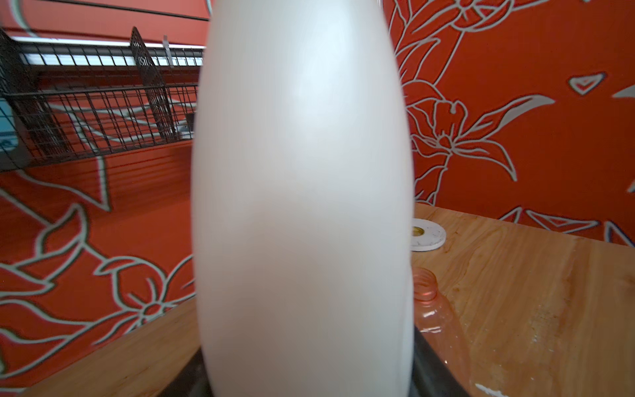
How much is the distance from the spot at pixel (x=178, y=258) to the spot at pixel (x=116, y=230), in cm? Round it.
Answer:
11
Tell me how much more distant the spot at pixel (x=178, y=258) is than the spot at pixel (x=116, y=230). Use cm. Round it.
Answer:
6
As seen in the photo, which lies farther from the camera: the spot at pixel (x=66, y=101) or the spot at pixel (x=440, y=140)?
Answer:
spot at pixel (x=440, y=140)
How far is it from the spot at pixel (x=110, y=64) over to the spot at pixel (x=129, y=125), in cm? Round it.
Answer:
8
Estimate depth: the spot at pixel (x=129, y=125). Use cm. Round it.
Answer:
34
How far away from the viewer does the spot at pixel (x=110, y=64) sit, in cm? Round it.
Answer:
30
